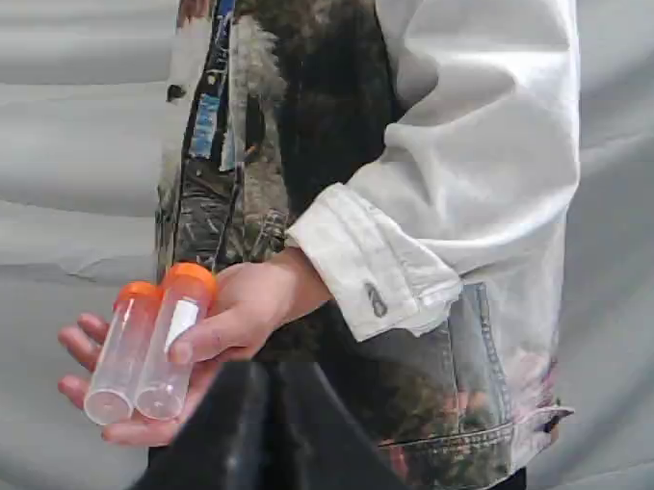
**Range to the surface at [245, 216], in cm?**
63.4 cm.

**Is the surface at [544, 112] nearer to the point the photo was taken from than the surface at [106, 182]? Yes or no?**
Yes.

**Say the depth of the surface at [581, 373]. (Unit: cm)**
112.3 cm.

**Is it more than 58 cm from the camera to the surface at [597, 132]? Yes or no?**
Yes.

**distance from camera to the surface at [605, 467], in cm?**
113.6 cm.

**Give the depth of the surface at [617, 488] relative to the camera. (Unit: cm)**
115.9 cm.

